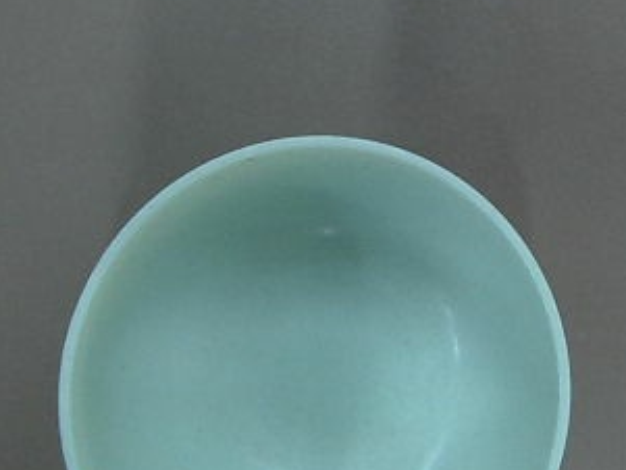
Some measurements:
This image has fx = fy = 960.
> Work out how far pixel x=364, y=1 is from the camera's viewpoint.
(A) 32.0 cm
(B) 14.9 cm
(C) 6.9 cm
A
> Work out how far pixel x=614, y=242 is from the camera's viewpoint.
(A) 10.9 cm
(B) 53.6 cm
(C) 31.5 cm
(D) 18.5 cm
C
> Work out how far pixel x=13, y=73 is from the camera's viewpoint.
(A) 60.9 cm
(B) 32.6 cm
B
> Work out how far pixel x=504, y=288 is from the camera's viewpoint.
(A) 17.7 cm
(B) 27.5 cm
B
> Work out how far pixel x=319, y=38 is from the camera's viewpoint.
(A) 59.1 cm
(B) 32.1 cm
B
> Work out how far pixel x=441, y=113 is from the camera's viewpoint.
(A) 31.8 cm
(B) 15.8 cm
A
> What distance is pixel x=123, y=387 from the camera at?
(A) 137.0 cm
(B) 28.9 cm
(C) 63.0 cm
B
